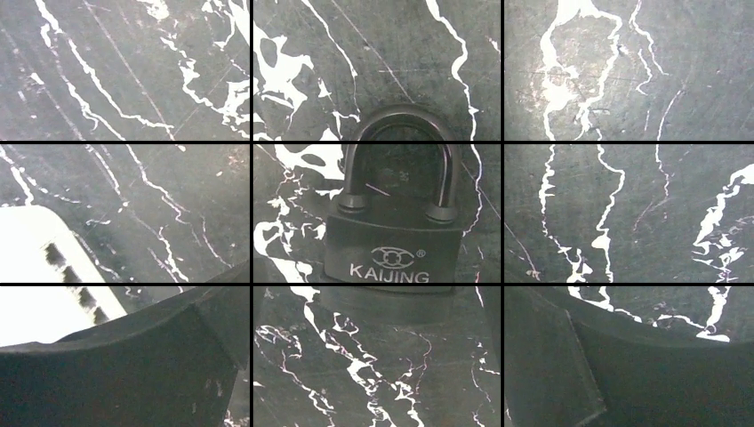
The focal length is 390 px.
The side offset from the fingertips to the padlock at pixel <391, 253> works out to 0.013 m right.
